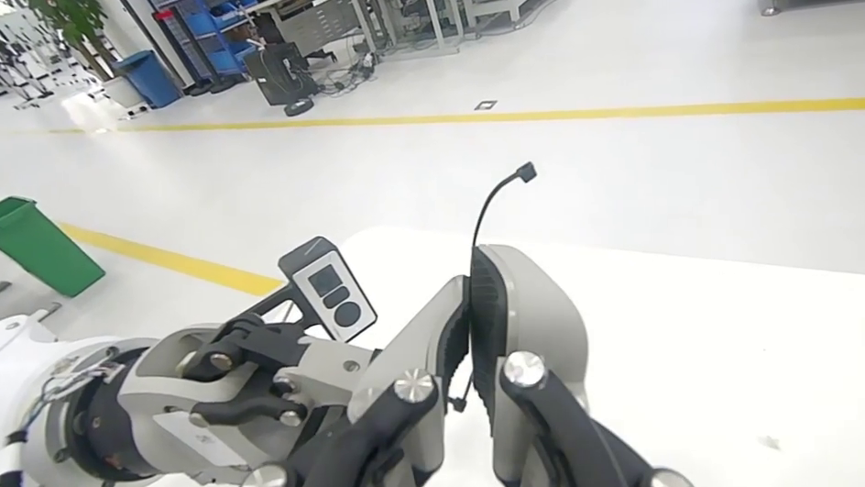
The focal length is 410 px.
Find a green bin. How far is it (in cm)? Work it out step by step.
Location: (34, 244)
Edges: (21, 266), (50, 221)
Size in pixels = sqrt((50 - 21)^2 + (266 - 221)^2) = 54 px
Actual size: about 25.2 cm
Depth = focal length * actual size / size in pixels = 410 * 25.2 / 54 = 191.3 cm
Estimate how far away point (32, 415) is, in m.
0.170
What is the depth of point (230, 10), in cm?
430.7
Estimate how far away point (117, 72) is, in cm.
454.7
